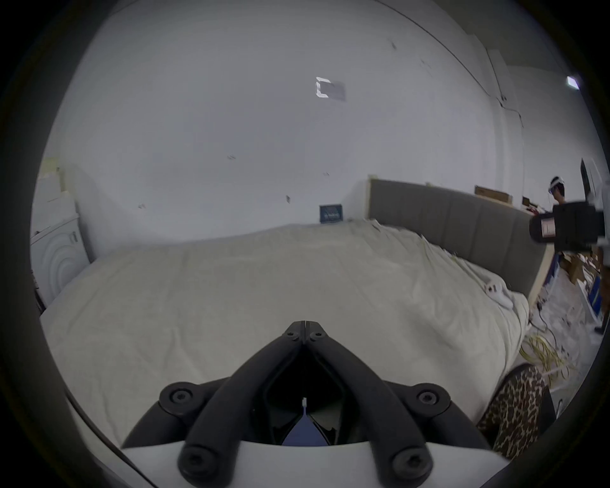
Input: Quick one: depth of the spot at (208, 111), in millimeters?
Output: About 764 mm
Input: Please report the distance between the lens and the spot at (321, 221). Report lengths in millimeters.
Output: About 1260 mm
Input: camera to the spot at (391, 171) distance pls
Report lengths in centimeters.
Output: About 131.5 cm
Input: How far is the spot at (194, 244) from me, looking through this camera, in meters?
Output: About 0.869 m
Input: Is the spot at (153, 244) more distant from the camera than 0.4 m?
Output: Yes
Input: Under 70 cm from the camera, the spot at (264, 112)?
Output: No
